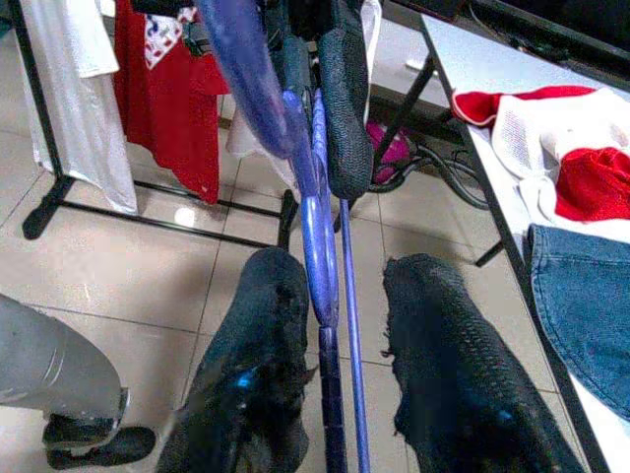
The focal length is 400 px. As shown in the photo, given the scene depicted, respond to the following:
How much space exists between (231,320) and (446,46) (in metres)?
0.848

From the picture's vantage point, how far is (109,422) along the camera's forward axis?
507 mm

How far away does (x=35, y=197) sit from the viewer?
3.498 feet

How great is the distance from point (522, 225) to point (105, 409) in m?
0.541

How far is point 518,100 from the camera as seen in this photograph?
1.882 ft

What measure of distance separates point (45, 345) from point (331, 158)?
0.390 m

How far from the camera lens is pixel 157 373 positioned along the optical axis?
2.799 ft

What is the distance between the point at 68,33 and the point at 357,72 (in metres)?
0.757

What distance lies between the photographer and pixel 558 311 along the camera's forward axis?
14.54 inches

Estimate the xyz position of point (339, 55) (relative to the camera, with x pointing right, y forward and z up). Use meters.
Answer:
(0.008, 0.137, 0.061)

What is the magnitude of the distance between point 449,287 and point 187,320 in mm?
958

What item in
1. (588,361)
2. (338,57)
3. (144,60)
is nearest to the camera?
(338,57)

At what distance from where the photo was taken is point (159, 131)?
91.3 cm

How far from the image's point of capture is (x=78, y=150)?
1.005 meters

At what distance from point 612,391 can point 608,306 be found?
0.246 feet

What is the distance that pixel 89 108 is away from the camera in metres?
0.843

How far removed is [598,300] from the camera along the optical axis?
1.209ft

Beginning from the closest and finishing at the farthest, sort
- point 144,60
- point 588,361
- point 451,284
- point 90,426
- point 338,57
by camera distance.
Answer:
point 451,284 < point 338,57 < point 588,361 < point 90,426 < point 144,60

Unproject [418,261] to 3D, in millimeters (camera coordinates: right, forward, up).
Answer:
(23, 91, -7)

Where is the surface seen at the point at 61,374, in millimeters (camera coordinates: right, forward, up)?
(-258, 397, -145)

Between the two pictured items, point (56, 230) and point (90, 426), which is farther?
point (56, 230)

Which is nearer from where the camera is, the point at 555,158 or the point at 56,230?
the point at 555,158

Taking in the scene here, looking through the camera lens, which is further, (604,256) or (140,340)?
(140,340)
